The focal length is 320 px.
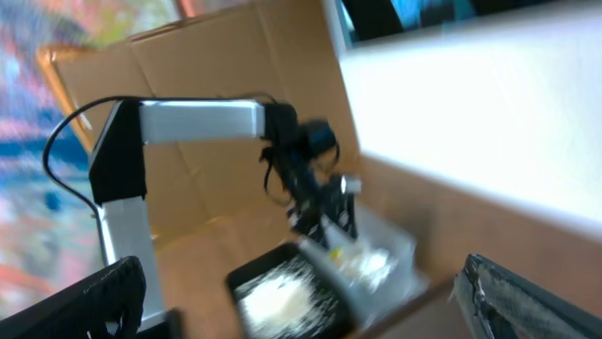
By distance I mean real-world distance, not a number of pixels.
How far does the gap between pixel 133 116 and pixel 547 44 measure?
0.649m

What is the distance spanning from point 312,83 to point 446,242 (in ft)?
2.221

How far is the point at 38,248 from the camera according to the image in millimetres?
907

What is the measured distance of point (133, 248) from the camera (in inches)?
16.92

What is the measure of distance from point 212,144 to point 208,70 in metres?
0.226

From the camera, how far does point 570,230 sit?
1.973 ft

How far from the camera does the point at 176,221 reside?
3.394ft

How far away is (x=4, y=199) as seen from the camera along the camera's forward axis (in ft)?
2.766

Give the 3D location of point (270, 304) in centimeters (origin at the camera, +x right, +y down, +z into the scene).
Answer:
(-6.1, 27.3, 65.1)

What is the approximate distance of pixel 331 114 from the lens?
116.3 cm

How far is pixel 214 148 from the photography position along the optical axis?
1.028 m

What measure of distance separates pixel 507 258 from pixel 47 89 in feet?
3.705

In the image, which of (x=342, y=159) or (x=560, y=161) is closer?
(x=560, y=161)

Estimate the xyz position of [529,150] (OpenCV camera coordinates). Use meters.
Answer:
(0.450, -0.038, 0.635)

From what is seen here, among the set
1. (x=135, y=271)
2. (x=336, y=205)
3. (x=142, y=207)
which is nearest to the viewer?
(x=135, y=271)

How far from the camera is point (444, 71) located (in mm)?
747

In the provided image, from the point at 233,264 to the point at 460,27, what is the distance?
769mm

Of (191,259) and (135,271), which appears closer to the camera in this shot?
(135,271)

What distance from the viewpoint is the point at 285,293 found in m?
0.665

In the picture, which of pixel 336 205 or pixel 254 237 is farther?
pixel 254 237

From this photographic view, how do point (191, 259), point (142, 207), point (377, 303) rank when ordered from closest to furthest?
point (142, 207) → point (377, 303) → point (191, 259)

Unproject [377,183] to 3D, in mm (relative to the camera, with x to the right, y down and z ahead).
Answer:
(233, 44, 981)

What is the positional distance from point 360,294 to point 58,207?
0.868m
